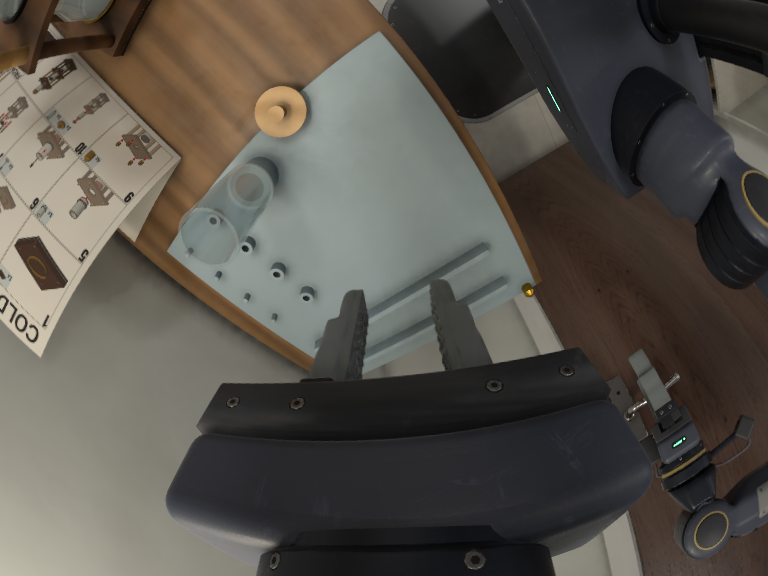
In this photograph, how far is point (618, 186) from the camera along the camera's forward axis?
0.292m

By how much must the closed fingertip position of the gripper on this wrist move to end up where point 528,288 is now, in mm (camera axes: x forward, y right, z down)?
(290, 235, -6)

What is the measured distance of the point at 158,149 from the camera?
0.879 ft

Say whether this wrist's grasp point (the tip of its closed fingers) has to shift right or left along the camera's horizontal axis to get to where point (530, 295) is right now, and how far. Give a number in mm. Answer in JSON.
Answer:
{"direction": "right", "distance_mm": 237}

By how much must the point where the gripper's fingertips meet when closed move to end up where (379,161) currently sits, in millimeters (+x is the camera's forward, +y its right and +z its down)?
(161, -13, -156)

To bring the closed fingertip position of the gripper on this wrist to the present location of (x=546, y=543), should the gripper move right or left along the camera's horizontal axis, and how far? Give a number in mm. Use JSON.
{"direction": "right", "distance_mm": 25}

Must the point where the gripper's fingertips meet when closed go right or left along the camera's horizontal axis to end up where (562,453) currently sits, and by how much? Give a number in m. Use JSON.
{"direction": "right", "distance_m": 0.027}

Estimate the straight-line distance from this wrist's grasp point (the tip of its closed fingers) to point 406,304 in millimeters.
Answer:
318

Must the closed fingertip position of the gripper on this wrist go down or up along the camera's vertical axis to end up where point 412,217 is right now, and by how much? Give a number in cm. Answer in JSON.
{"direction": "up", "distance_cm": 9.9}

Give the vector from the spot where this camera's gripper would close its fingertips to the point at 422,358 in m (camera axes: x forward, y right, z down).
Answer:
(0.685, 0.106, 0.201)

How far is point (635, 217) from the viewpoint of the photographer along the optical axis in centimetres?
61.5

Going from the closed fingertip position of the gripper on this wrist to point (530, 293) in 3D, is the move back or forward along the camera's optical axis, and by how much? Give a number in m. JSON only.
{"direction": "forward", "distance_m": 0.287}

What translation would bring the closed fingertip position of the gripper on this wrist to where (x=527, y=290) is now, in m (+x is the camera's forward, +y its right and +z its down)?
(0.290, 0.232, -0.003)

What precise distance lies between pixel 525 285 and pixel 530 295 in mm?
20

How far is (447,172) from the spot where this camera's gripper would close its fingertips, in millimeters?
238

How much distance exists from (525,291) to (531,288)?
0.012m

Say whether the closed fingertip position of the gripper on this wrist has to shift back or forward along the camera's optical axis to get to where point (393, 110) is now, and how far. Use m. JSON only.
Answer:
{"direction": "forward", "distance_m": 0.121}

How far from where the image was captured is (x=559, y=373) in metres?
0.065

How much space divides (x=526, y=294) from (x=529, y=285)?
0.017 metres

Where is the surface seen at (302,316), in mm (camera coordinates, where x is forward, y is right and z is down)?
(485, -138, 48)
